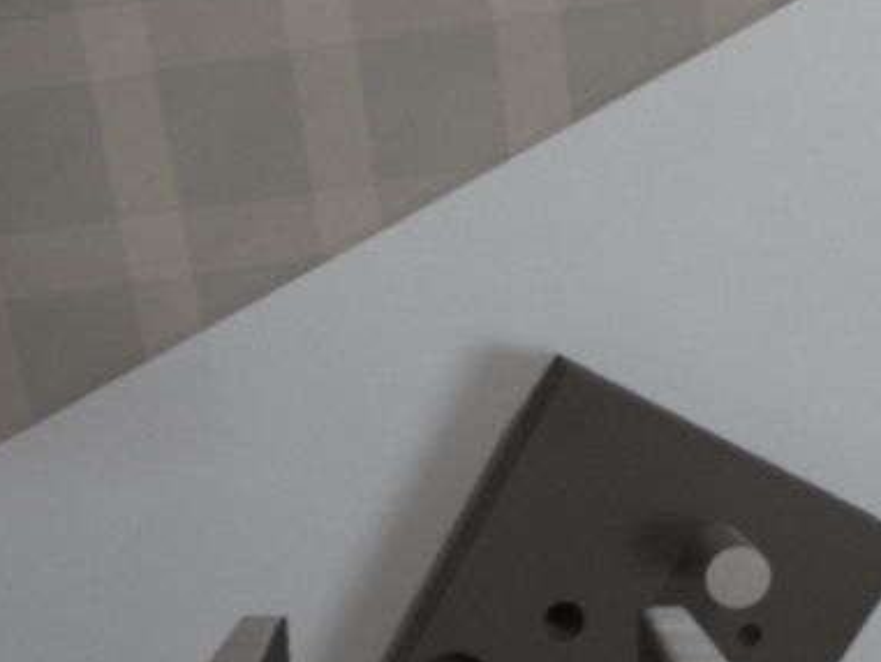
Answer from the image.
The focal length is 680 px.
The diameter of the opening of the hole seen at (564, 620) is 11 mm.
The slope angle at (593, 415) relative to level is 0°.
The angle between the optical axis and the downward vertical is 8°.
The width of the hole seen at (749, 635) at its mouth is 7 mm.
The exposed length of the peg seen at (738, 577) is 14 mm.
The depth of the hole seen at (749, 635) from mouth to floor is 3 mm.
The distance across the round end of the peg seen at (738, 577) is 16 mm.
